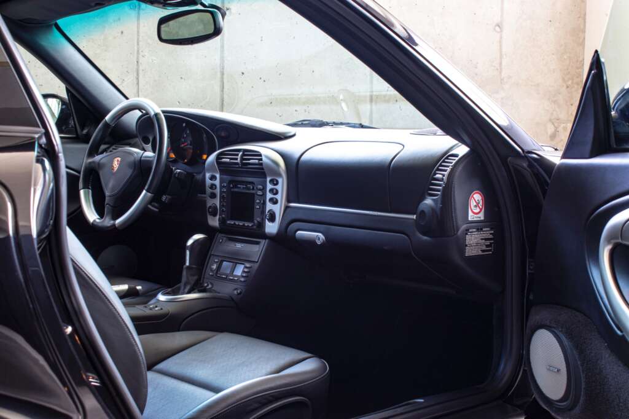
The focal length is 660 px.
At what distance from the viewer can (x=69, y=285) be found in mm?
810

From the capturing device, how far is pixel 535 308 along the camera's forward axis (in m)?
1.55

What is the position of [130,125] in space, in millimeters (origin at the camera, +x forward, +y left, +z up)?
(2771, 773, 355)

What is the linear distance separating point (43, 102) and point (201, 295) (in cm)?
150

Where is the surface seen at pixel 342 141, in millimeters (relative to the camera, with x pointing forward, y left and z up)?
(2178, -92, 224)

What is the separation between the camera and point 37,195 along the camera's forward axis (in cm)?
75

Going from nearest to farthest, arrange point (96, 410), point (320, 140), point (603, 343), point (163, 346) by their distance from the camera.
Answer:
point (96, 410), point (603, 343), point (163, 346), point (320, 140)

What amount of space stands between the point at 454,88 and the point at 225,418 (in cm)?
88

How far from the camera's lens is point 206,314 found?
2240 mm

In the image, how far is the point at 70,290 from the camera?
31.9 inches

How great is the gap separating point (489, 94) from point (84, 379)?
761cm

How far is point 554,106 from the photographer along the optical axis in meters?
8.02

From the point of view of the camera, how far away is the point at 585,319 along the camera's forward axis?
4.54ft

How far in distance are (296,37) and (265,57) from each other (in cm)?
43

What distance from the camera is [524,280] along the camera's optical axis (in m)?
1.68

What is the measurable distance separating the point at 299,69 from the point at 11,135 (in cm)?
721

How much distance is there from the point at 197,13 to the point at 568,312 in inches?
54.4

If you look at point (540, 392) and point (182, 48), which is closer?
point (540, 392)

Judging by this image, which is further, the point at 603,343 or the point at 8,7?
the point at 8,7

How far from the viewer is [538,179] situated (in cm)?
161

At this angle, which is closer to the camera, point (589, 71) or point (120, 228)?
point (589, 71)

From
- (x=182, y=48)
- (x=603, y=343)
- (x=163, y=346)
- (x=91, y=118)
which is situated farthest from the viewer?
(x=182, y=48)

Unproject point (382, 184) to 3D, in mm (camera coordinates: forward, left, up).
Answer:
(1927, -198, 73)
